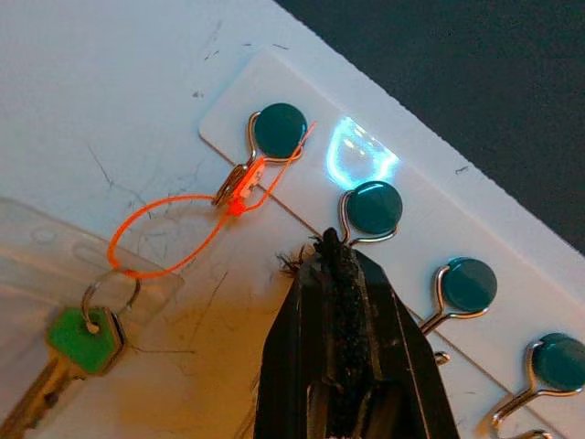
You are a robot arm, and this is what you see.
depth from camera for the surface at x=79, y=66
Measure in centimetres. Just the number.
14
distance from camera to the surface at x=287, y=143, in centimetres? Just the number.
13
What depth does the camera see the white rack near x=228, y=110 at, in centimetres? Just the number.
14
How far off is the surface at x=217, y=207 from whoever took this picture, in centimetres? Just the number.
14
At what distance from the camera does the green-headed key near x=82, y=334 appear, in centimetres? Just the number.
13
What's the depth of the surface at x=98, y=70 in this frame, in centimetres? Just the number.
14
